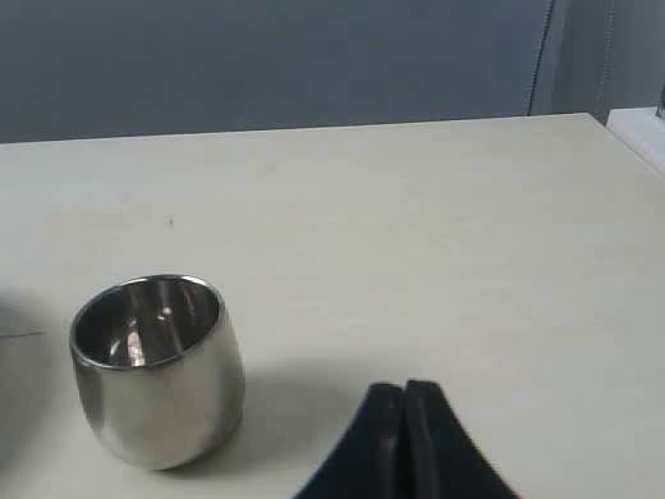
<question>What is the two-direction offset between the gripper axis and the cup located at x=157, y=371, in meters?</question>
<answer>Move 0.104 meters to the left and 0.068 meters down.</answer>
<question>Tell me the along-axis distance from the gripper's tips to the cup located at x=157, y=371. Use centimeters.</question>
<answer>13.7 centimeters or so.</answer>
